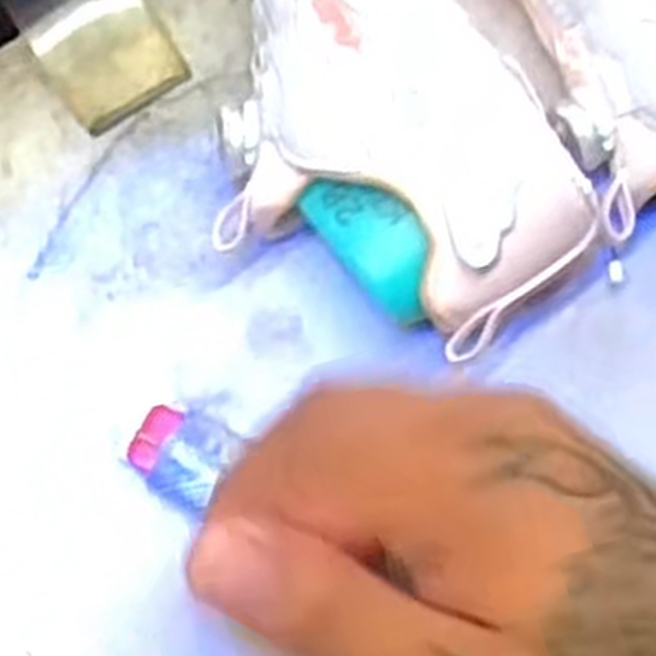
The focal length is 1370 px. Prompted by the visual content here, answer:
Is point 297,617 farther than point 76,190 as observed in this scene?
No

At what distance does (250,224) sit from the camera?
0.433 metres

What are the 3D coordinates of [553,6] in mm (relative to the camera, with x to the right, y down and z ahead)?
(73, -104, 434)

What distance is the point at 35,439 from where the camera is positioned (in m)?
0.437

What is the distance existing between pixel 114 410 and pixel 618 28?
199 mm

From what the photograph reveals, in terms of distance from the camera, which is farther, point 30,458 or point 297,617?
point 30,458

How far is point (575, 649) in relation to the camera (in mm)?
289

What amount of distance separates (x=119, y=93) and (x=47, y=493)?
0.139 metres

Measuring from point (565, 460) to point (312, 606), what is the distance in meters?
0.064

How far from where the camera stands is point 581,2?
425 millimetres

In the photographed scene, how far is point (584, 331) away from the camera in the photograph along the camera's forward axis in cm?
44.3

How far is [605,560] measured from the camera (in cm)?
29.3

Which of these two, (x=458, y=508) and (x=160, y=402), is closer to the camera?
(x=458, y=508)

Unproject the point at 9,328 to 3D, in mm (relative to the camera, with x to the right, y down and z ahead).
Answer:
(-104, 0, 446)

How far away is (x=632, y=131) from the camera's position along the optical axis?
0.425m

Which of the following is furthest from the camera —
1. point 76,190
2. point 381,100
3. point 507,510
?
point 76,190

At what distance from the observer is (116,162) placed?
462mm

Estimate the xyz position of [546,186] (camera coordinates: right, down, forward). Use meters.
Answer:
(0.064, -0.041, 0.397)

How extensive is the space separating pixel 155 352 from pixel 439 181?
4.36 inches

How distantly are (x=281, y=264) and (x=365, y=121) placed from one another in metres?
0.065

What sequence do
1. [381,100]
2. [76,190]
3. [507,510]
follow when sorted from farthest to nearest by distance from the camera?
[76,190]
[381,100]
[507,510]

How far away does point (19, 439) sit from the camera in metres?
0.437

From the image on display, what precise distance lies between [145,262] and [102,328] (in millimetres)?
26
